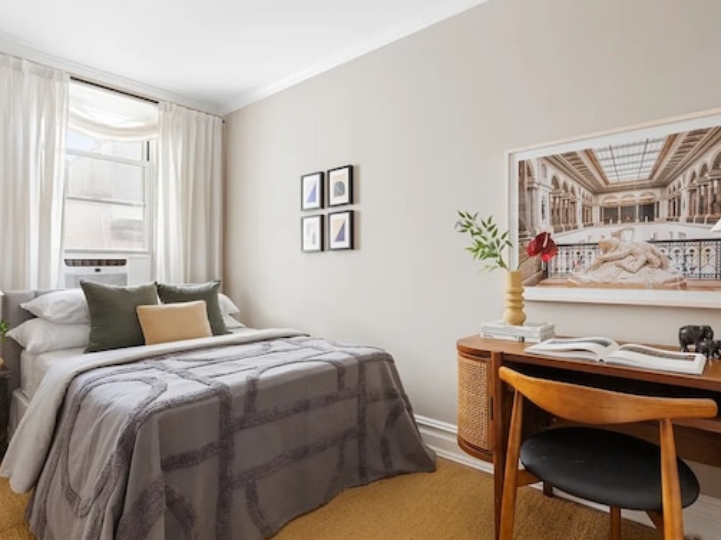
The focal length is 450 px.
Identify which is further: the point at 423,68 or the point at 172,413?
the point at 423,68

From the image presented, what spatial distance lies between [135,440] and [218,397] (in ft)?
1.08

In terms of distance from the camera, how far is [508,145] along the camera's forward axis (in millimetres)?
2345

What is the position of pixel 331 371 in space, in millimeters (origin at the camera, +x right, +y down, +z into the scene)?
(-136, 491, 2167)

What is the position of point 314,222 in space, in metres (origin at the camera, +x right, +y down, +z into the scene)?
(-0.33, -0.35, 3.33)

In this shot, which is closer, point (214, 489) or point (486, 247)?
point (214, 489)

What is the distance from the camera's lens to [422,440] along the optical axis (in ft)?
8.16

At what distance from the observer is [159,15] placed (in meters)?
2.70

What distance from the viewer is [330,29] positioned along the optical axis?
2.87 meters

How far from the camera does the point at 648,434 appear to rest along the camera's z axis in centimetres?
189

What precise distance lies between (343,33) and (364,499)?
107 inches

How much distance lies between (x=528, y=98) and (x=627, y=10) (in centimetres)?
51

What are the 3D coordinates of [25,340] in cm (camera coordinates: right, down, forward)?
(-197, 41, 268)

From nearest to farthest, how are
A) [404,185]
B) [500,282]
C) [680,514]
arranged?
[680,514] → [500,282] → [404,185]

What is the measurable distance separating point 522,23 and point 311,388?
6.84 ft

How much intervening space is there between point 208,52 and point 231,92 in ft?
2.30

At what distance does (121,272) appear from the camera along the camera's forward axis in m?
3.66

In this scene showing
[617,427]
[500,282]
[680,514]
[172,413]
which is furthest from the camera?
[500,282]

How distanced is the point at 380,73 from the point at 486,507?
8.40ft

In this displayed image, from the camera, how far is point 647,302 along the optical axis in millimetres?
1889

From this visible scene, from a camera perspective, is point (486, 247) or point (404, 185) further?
point (404, 185)

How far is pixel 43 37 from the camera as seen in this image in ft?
9.77

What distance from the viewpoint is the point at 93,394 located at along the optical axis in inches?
70.0
